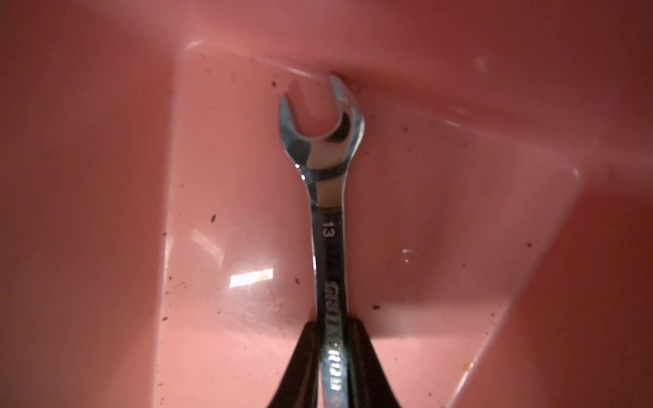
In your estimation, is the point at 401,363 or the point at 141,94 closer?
the point at 141,94

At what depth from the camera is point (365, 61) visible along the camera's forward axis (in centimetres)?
6.3

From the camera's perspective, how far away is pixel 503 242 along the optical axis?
80 millimetres

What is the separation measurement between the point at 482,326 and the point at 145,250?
5.09 inches

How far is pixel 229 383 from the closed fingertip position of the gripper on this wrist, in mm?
47

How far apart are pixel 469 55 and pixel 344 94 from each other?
34mm

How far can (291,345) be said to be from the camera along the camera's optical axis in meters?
0.09

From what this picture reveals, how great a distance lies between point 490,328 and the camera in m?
0.09

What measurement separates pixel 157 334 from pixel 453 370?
0.401 feet

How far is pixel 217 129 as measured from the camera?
0.07 meters

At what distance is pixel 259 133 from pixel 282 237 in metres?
0.03

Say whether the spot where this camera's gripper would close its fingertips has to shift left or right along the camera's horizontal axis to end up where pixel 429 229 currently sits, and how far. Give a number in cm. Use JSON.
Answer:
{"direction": "right", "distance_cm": 3.5}

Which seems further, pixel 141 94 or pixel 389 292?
pixel 389 292

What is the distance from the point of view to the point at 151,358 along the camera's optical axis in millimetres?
94

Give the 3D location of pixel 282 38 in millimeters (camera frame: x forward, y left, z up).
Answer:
(60, 11, 41)

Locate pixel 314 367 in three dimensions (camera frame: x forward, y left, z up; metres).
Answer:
(0.078, 0.004, -0.053)

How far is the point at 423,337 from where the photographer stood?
0.300ft

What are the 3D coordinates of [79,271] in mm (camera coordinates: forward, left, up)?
(70, 75, -19)

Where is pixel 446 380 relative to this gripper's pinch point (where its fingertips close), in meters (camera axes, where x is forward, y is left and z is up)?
(0.002, -0.051, -0.020)

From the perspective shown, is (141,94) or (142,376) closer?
(141,94)

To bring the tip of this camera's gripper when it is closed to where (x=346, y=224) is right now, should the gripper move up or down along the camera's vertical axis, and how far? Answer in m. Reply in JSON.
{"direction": "up", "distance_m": 0.044}

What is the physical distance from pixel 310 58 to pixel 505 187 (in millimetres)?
72

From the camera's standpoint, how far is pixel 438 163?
0.07 m

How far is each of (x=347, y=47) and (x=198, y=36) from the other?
4.0 cm

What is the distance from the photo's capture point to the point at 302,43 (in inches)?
2.39
